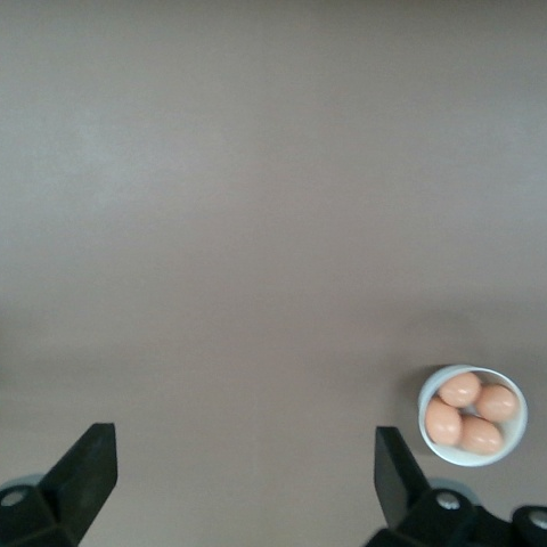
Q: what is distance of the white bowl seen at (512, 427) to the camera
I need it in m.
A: 0.510 meters
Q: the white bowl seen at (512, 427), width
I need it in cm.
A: 12.6 centimeters
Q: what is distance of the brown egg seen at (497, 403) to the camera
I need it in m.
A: 0.498 meters
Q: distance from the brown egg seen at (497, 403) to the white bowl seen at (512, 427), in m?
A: 0.042 meters
